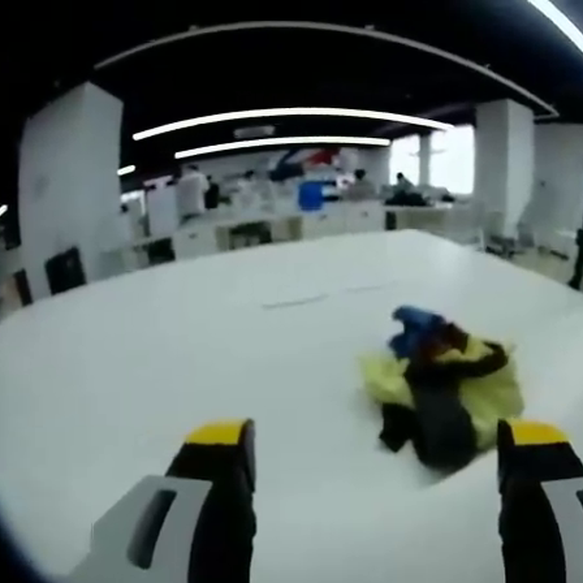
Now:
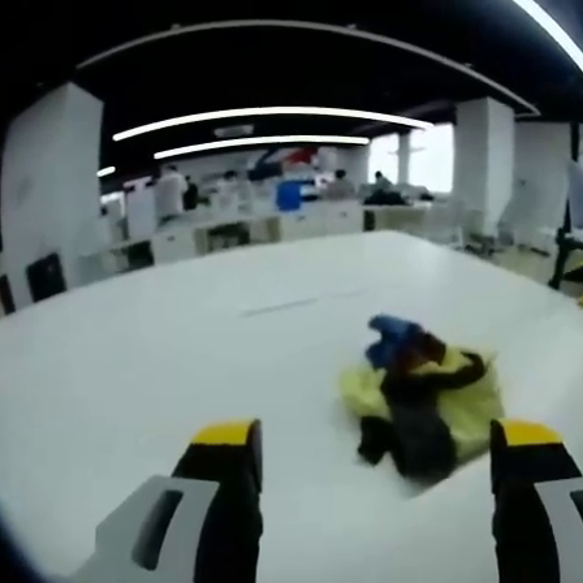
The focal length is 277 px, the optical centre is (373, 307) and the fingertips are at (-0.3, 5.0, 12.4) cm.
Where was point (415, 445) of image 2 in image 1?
[437, 432]
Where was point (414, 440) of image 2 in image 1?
[436, 426]
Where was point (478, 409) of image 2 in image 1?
[498, 397]
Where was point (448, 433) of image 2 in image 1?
[469, 422]
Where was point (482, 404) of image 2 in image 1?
[501, 392]
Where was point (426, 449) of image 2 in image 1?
[447, 436]
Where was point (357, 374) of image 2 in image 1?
[379, 363]
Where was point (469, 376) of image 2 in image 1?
[490, 365]
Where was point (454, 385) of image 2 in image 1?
[476, 374]
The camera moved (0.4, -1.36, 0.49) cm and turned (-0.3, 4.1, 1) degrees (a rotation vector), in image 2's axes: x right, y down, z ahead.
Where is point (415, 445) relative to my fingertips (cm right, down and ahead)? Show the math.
Same point in image 1: (437, 432)
Lens distortion: too large to triangulate
Depth ~ 21.0 cm
Right of the camera ~ 3.5 cm
Down from the camera ~ 11.6 cm
From the fingertips = (right, down, depth) - fingertips = (3.5, 11.6, 21.0) - (-0.3, 5.0, 12.4) = (3.8, 6.6, 8.6) cm
Would the fingertips close on that exact spot? no
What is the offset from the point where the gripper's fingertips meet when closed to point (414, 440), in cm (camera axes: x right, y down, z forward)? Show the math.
Same point in image 1: (436, 426)
Lens distortion: too large to triangulate
Depth ~ 21.3 cm
Right of the camera ~ 3.4 cm
Down from the camera ~ 11.2 cm
From the fingertips = (right, down, depth) - fingertips = (3.4, 11.2, 21.3) - (-0.3, 5.0, 12.4) = (3.7, 6.2, 8.9) cm
Would the fingertips close on that exact spot? no
